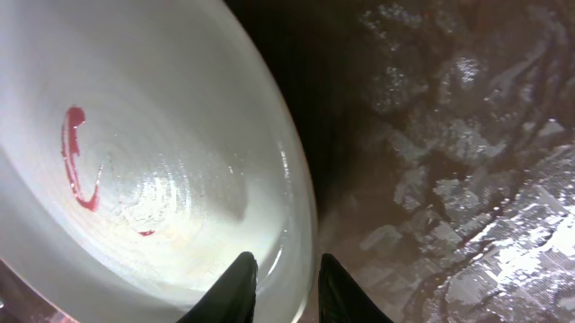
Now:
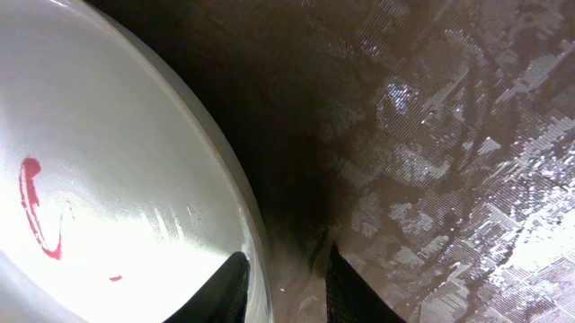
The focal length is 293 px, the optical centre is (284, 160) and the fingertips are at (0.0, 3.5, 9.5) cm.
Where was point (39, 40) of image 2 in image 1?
out of view
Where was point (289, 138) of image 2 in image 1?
[344, 106]
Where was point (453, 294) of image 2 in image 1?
[484, 272]
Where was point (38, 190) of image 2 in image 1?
[79, 140]
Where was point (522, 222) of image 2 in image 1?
[569, 207]
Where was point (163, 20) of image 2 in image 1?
out of view
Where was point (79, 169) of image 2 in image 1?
[123, 121]
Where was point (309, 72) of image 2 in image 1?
[376, 40]
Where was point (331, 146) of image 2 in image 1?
[387, 118]
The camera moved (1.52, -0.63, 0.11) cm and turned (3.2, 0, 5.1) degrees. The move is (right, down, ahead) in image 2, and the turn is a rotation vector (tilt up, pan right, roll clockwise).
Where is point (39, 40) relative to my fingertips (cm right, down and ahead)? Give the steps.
Same point in image 1: out of view, so can't triangulate
Estimated depth: about 9.5 cm
Right of the camera: about -8.1 cm
Down from the camera: about -4.0 cm
From the fingertips = (right, down, depth) - fingertips = (-8.1, -4.0, 9.5) - (0.0, 3.5, 9.5) = (-8.1, -7.5, 0.0) cm
If I closed now, would that point be between the fingertips? no
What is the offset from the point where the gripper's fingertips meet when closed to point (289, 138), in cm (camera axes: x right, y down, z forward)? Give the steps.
Same point in image 1: (344, 106)
Lens distortion: small
With the camera's turn undone = (344, 106) rotated by (-3.2, 0, -5.1) degrees = (339, 118)
Disparity in x = 339 - 289 = 50 px
Pixels from centre = 339 - 284 = 55 px
Depth = (focal length * move right - pixels from centre * move ahead) / disparity = (293 * 1.52 - 55 * 0.11) / 50 = (445.36 - 6.05) / 50 = 439.31 / 50 = 8.8 cm
Right of the camera = (x - centre x) * depth / focal length = (289 - 284) * 8.8 / 293 = 0.2 cm
Down from the camera = (y - centre y) * depth / focal length = (138 - 160) * 8.8 / 293 = -0.7 cm
From the fingertips = (right, down, depth) - fingertips = (0.2, -0.7, 8.8) - (0.0, 3.5, 9.5) = (0.2, -4.2, -0.7) cm
If I closed now, would that point be between the fingertips? no
